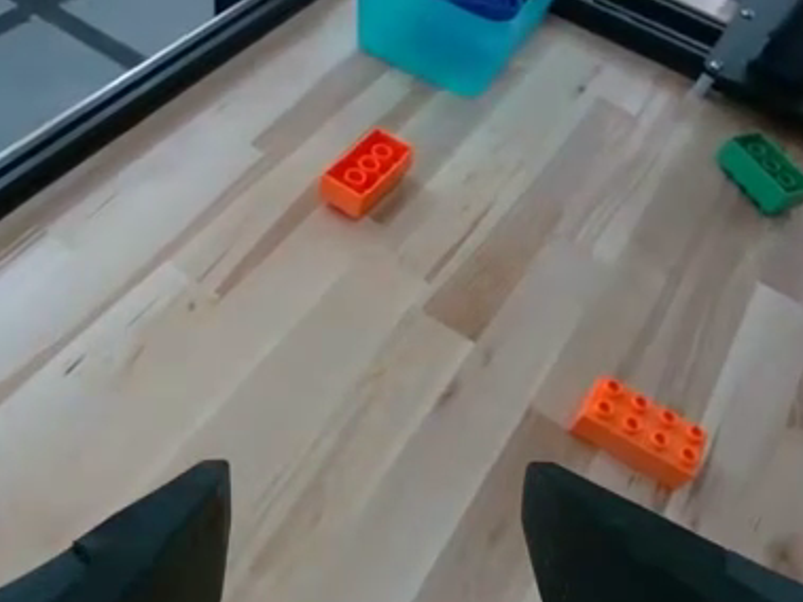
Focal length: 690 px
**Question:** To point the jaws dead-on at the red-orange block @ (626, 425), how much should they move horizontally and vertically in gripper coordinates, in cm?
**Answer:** Go 14.6 centimetres to the right and 9.0 centimetres down.

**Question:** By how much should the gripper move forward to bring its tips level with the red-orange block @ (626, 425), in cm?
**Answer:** Around 23.2 centimetres to go.

